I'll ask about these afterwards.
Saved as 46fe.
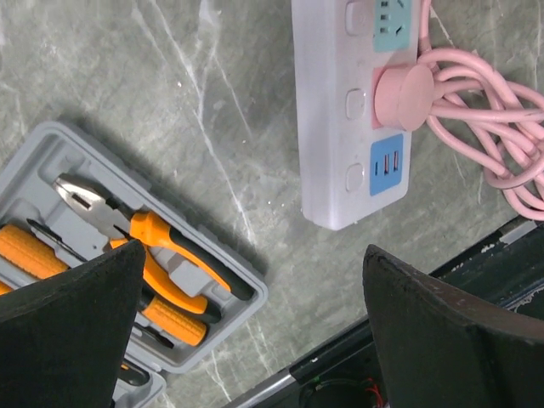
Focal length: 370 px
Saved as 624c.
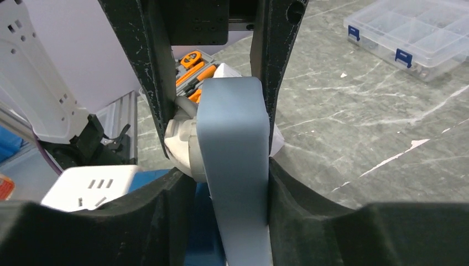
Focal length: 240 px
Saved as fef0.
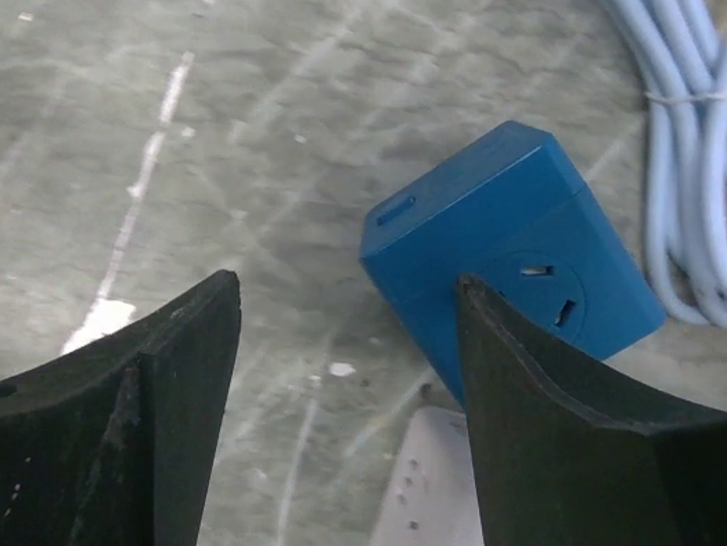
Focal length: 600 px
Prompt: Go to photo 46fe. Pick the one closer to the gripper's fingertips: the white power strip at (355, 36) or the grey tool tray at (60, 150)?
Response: the white power strip

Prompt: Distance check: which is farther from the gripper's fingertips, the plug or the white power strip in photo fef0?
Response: the white power strip

